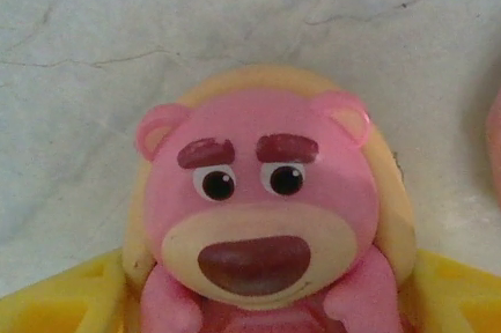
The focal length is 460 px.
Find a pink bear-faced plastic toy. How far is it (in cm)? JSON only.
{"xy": [271, 285], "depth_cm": 6.1}
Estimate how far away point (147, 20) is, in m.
0.094
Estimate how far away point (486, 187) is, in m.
0.097
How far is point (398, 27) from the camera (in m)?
0.092
